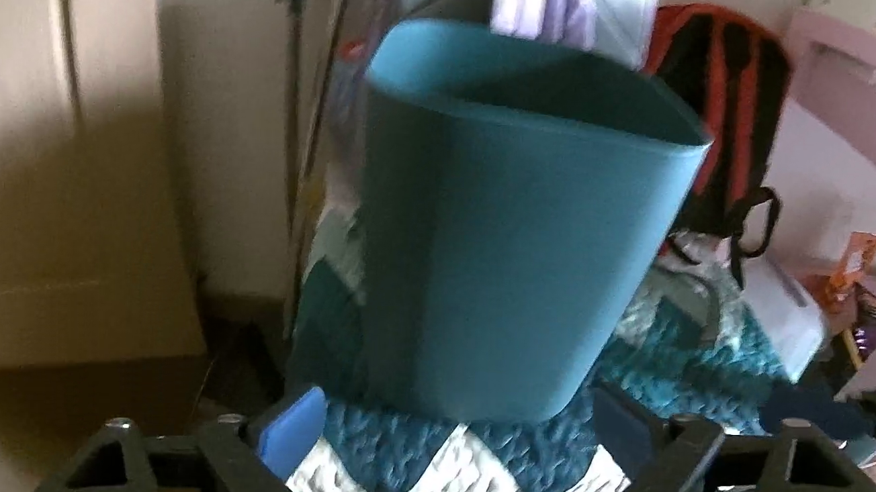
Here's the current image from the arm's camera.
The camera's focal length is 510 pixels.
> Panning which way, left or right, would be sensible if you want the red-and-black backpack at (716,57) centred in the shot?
Right
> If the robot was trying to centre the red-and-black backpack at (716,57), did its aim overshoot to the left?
Yes
